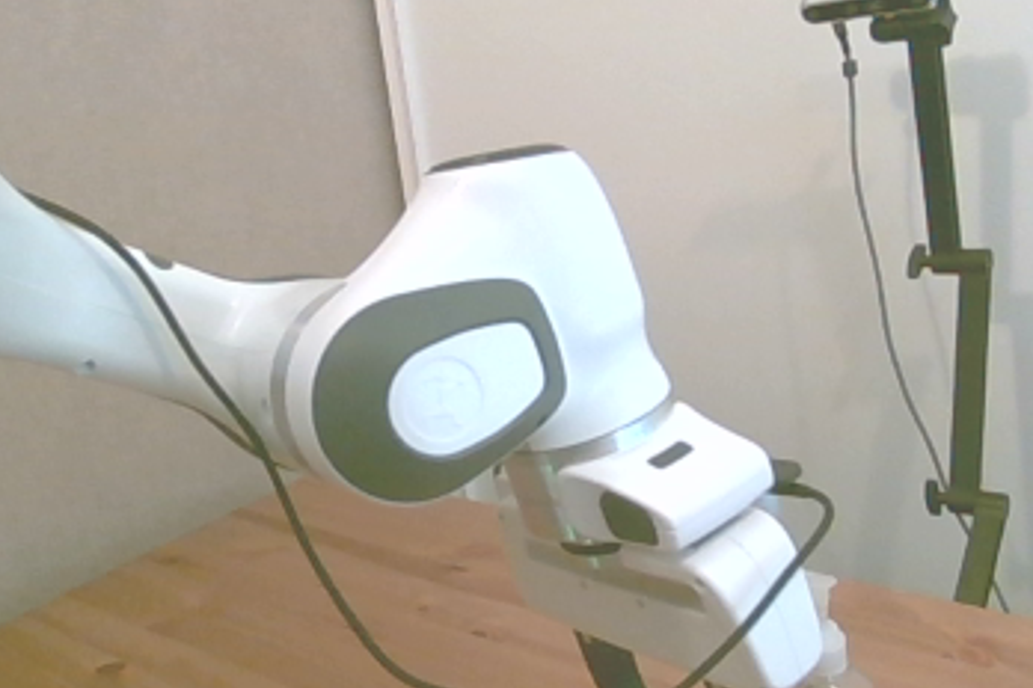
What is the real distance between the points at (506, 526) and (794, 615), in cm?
18.6
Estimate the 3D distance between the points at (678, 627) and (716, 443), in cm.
8.8
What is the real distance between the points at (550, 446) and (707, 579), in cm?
9.1
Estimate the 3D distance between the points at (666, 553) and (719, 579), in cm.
2.7
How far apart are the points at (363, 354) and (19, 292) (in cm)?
14.5
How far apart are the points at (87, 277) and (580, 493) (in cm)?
23.4
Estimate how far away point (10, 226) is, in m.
0.444
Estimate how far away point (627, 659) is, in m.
0.624
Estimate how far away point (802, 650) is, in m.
0.495
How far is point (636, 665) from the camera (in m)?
0.627
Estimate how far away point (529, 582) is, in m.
0.639
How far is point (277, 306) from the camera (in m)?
0.535
